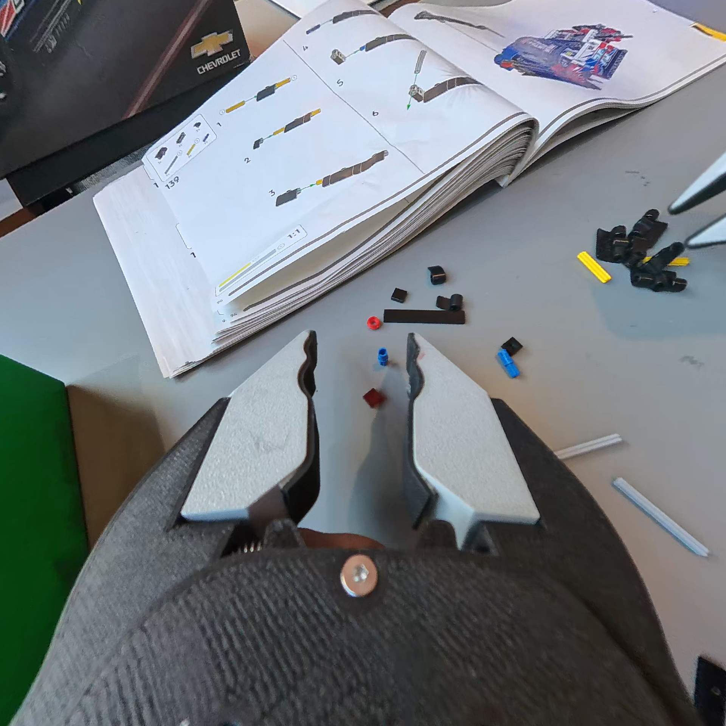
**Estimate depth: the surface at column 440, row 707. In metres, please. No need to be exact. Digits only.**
0.04

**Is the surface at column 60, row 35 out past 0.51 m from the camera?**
No.

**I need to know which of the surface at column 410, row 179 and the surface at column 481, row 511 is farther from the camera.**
surface at column 410, row 179

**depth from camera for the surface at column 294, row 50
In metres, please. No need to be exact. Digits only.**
0.23

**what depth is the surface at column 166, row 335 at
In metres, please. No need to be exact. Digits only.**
0.19

